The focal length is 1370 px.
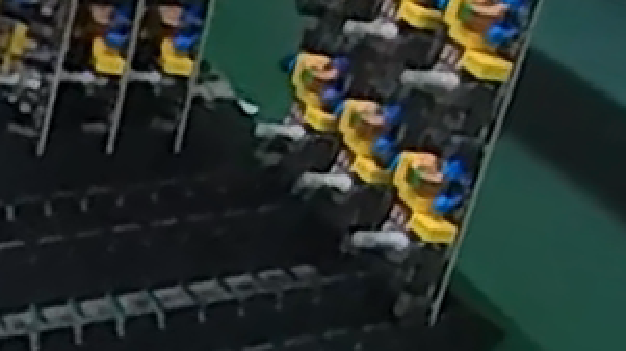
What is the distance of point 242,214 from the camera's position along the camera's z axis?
559mm

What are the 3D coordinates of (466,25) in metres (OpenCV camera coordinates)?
(0.053, -0.052, 0.475)

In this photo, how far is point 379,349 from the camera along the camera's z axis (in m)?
0.493

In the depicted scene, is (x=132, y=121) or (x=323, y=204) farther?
(x=132, y=121)

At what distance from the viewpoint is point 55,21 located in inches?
23.35

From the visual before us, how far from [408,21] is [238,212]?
4.31 inches

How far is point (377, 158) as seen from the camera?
52.1 cm

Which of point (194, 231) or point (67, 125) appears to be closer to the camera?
point (194, 231)

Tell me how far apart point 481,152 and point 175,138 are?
186mm

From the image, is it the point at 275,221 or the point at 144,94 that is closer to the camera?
the point at 275,221

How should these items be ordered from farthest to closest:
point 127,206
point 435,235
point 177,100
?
point 177,100 → point 127,206 → point 435,235

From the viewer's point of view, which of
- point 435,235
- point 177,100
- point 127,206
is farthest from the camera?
point 177,100

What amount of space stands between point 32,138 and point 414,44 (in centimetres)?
19.4

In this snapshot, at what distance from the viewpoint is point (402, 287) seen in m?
0.510

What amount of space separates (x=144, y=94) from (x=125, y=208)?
8.8cm

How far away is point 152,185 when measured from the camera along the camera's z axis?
575 millimetres

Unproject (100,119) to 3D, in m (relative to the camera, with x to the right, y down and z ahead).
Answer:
(-0.094, -0.025, 0.610)

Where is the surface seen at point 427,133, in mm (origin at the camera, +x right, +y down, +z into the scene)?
(42, -15, 501)

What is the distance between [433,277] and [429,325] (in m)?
0.020

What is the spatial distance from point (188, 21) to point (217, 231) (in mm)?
103

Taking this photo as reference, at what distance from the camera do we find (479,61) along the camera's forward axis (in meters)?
0.470

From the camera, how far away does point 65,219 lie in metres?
0.550

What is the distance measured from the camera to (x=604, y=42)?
946 mm
